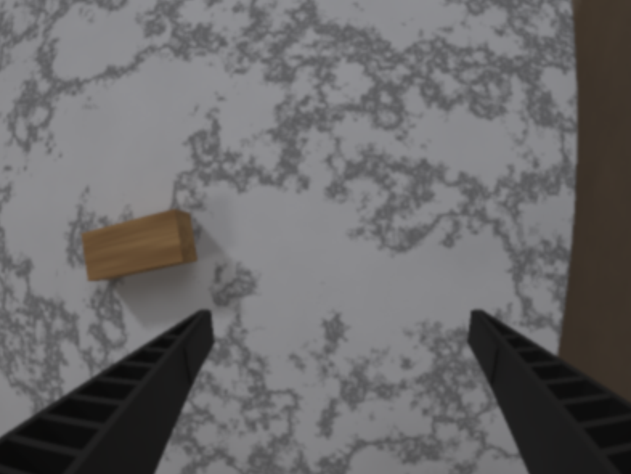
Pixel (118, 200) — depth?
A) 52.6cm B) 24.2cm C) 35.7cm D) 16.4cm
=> B
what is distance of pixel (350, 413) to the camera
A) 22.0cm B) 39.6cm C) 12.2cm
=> A
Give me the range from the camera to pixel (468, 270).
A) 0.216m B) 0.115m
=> A
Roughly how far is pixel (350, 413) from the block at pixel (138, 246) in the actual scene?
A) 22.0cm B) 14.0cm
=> B
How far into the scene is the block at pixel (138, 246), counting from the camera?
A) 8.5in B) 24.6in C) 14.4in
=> A
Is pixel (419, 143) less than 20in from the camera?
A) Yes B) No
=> A
